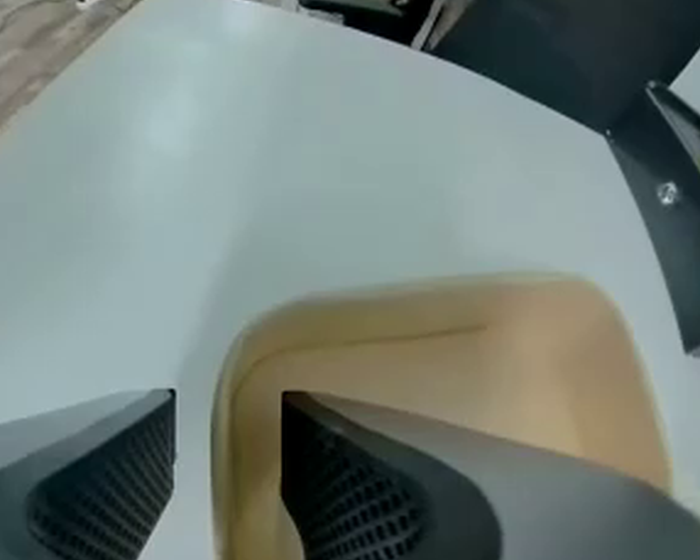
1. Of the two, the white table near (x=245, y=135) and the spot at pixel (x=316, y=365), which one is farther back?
The white table near (x=245, y=135).
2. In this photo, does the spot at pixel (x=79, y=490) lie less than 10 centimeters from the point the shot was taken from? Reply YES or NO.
YES.
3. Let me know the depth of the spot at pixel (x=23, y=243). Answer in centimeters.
Approx. 11.3 centimeters.
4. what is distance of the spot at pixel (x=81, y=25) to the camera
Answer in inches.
Approx. 42.3 inches.
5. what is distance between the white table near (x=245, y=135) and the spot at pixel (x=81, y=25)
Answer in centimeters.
Approx. 172.4 centimeters.
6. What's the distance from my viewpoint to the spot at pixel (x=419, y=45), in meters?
Approx. 1.829 meters.
